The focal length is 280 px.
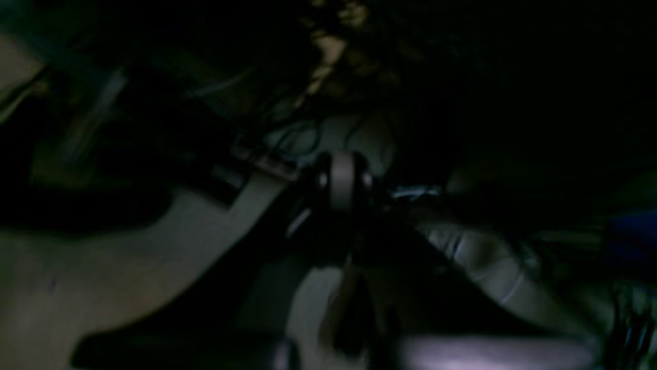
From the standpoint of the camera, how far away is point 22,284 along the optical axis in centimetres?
33.4

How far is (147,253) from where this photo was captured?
1.167ft

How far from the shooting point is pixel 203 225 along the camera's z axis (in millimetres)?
367

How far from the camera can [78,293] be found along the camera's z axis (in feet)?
1.115

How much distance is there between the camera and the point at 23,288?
0.334 meters
